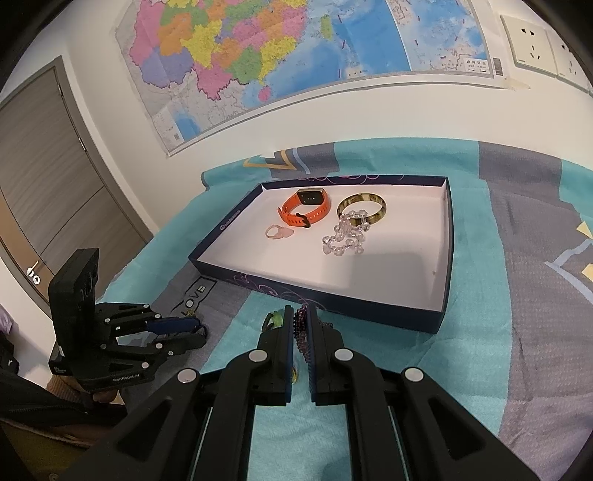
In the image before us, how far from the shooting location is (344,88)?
0.296 meters

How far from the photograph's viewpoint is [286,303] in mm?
214

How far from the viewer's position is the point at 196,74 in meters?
0.372

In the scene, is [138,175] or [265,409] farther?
[138,175]

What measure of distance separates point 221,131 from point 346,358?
583 mm

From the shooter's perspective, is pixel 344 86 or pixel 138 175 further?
pixel 138 175

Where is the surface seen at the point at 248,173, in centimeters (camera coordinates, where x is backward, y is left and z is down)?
(-51.8, 12.0, -20.1)

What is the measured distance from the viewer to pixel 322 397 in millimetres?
65

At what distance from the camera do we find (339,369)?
2.89 inches

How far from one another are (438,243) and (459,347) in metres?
0.110

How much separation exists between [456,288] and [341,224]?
14.4cm

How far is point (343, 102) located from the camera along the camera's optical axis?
31.6 centimetres

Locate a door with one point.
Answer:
[48, 192]

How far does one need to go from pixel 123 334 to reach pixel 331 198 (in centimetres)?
32.1

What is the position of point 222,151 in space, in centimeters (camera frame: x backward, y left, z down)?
(-53.8, 20.1, -28.0)

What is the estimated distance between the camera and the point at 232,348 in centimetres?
19.7

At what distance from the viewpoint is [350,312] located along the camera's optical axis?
6.83 inches

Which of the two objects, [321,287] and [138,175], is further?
[138,175]
